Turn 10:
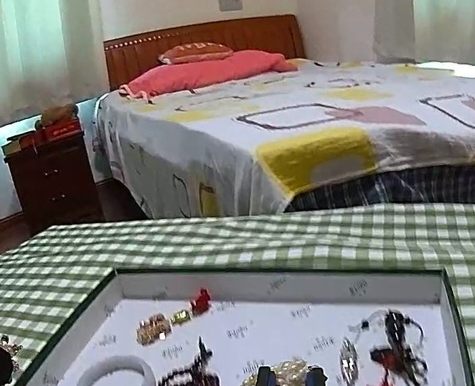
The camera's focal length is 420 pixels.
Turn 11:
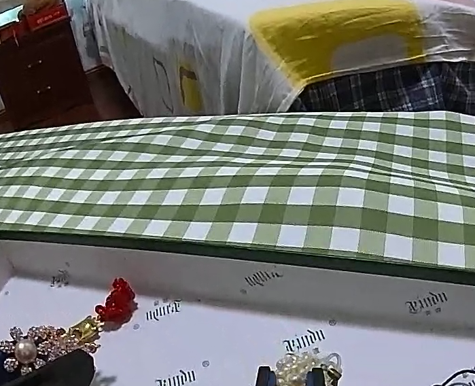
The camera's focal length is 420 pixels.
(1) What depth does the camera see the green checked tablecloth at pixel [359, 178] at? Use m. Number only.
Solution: 0.25
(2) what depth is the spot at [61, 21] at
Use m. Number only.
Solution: 1.79
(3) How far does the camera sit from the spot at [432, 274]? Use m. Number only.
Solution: 0.15
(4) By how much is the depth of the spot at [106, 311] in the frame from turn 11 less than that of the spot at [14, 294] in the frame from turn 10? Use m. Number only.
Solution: 0.30
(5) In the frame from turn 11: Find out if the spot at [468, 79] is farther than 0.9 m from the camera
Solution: no
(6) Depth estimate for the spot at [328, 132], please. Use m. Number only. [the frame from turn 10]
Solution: 0.72
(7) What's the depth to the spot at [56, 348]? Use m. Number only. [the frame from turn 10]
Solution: 0.33
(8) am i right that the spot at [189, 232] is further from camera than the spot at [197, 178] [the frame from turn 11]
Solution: no
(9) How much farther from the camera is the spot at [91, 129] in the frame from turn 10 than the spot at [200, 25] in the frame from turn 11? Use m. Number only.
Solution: 1.93
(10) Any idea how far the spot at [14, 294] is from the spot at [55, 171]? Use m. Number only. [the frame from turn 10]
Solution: 1.81
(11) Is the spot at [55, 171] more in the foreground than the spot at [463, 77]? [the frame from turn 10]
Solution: no
